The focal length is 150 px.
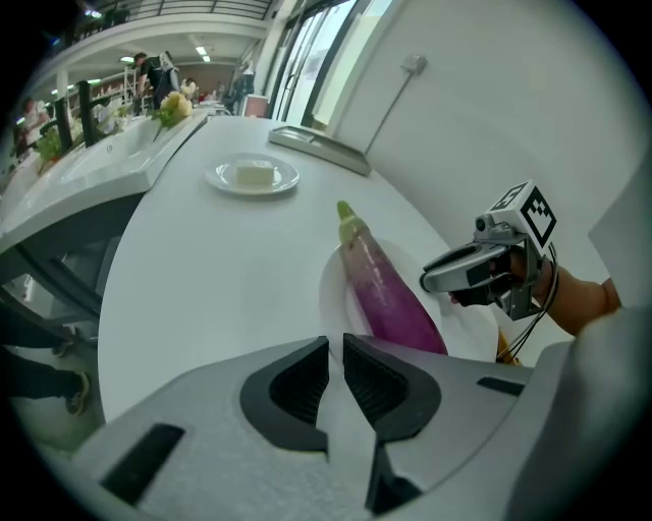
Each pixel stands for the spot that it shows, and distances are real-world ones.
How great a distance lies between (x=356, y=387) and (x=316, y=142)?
62.4cm

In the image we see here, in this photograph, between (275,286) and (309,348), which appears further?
(275,286)

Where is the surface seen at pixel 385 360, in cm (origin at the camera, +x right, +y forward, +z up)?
(2.7, 6.6, -4.9)

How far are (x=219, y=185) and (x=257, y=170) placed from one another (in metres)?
0.058

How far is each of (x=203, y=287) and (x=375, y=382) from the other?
0.142 meters

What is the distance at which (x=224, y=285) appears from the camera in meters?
0.116

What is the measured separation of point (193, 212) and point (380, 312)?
0.228m

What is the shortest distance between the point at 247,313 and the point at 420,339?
14.2 centimetres

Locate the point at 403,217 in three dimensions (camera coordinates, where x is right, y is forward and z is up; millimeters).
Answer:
(178, 348, 105)

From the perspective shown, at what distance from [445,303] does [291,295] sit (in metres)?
0.228

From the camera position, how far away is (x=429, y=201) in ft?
1.660

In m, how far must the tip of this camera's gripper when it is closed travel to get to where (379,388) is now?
0.052

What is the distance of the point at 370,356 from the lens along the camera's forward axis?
0.074m

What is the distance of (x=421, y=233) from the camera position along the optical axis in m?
0.332

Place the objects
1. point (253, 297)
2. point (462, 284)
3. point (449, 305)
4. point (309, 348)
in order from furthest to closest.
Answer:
point (449, 305) → point (462, 284) → point (253, 297) → point (309, 348)

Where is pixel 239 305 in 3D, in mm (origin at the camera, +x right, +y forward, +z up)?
(-73, 112, -37)

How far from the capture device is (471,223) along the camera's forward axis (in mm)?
408

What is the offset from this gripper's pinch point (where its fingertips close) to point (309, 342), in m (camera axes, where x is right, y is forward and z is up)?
(-0.022, -0.016, -0.001)

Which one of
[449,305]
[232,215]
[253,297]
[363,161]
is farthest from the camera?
[363,161]

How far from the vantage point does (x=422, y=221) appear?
0.393 meters

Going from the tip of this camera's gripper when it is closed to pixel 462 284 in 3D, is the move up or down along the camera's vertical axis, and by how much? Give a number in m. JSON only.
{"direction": "up", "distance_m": 0.026}

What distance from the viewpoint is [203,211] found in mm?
149

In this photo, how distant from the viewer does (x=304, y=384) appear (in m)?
0.069

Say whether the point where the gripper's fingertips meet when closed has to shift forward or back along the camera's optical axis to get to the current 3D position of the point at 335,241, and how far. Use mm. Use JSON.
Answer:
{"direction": "forward", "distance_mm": 89}

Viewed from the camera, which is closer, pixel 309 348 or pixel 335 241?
pixel 309 348

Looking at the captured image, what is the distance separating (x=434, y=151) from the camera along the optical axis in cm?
43.5

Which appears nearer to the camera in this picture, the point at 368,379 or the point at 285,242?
the point at 368,379
